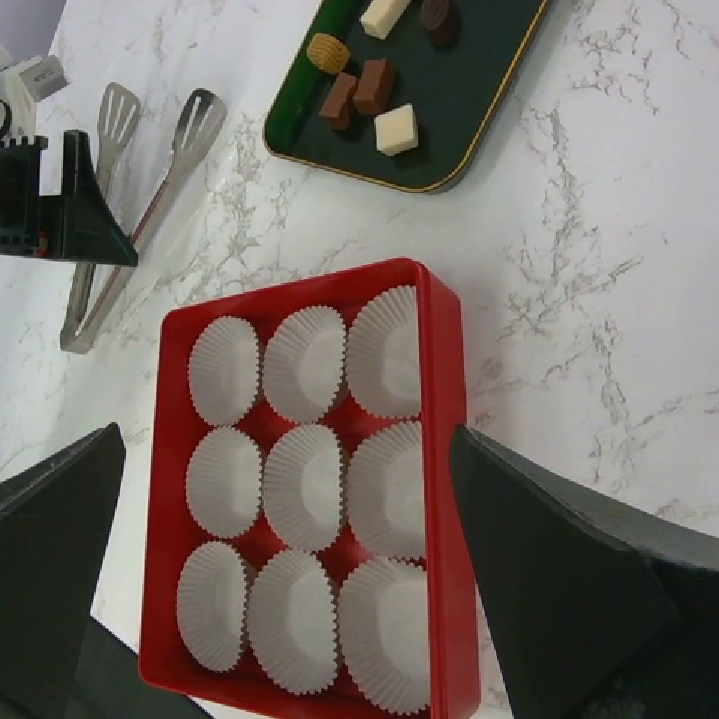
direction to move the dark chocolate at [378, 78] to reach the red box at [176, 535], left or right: left
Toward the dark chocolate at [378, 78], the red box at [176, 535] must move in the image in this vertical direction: up.
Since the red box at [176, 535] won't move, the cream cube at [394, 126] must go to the left in the image to meet it.
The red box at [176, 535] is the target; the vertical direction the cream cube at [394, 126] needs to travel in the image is down.
